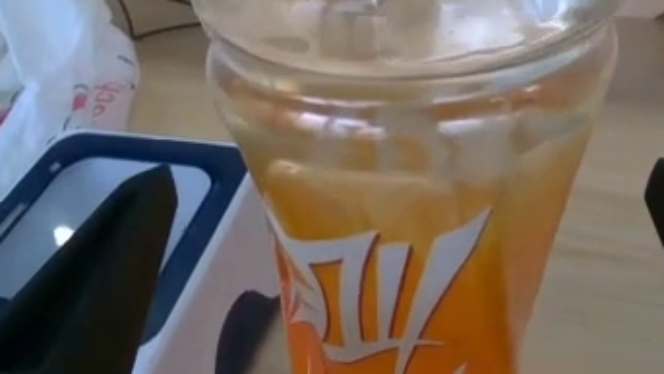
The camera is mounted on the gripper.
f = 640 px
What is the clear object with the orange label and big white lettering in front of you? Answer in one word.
Bottle
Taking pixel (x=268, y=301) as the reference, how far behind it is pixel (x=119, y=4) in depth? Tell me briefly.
It's 12.4in farther away.
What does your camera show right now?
A clear plastic bottle with an orange label and white lettering stands on a light wooden surface, with a white and dark blue box and a whitish plastic bag to its left and dark gripper fingers at the edges.
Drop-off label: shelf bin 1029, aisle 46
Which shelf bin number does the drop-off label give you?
Shelf bin 1029
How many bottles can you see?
There is one bottle.
